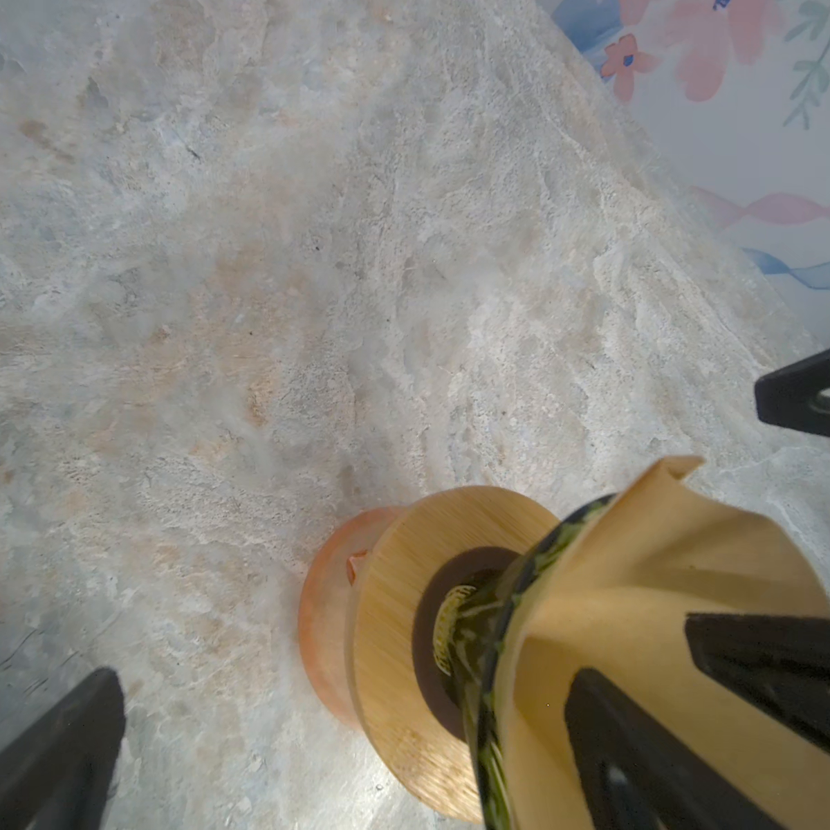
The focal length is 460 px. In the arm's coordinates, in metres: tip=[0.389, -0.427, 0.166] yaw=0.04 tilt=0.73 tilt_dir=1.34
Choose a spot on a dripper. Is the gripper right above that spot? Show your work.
Dripper: at (501, 647)
Where the gripper would land: (274, 603)
Error right in the image ≈ 0.028 m
Error up in the image ≈ 0.009 m, after correcting for the viewing angle (in raw pixels, the point is below the landing spot)
Image right, in the arm's axes = (cos(yaw), sin(yaw)) = (cos(0.04), sin(0.04)) = (0.999, 0.040)
Image up, in the arm's axes = (-sin(yaw), cos(yaw)) = (-0.040, 0.999)
Move = error right × image right + error up × image up = 0.028 × (0.999, 0.040) + 0.009 × (-0.040, 0.999) = (0.028, 0.010) m
Target = tip + move = (0.389, -0.427) + (0.028, 0.010) = (0.417, -0.417) m
Distance to move = √(0.028² + 0.010²) = 0.030 m
Lined up (within 0.02 m)? 0.030 ≥ 0.02, so no
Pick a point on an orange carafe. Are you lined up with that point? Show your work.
Orange carafe: at (321, 624)
Where the gripper would land: (274, 603)
Error right in the image ≈ 0.020 m
Error up in the image ≈ -0.007 m
Image right, in the arm's axes = (cos(yaw), sin(yaw)) = (cos(0.04), sin(0.04)) = (0.999, 0.040)
Image up, in the arm's axes = (-sin(yaw), cos(yaw)) = (-0.040, 0.999)
Move = error right × image right + error up × image up = 0.020 × (0.999, 0.040) + (-0.007) × (-0.040, 0.999) = (0.020, -0.006) m
Target = tip + move = (0.389, -0.427) + (0.020, -0.006) = (0.409, -0.433) m
Distance to move = √(0.020² + (-0.006)²) = 0.021 m
Lined up (within 0.02 m)? 0.021 ≥ 0.02, so no
